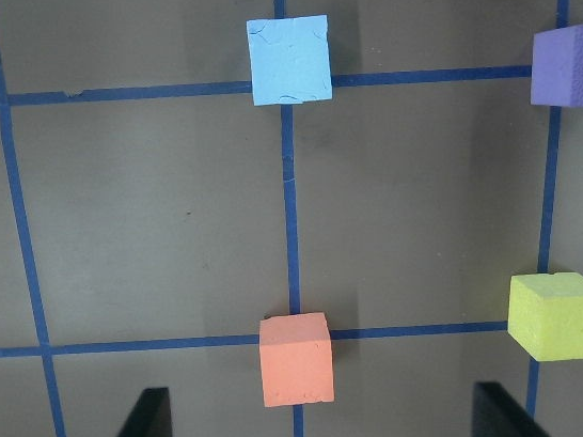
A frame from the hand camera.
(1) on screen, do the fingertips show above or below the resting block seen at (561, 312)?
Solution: Below.
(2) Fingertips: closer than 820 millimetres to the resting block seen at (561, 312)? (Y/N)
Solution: Y.
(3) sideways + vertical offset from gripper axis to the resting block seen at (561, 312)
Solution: 221 millimetres to the right, 48 millimetres down.
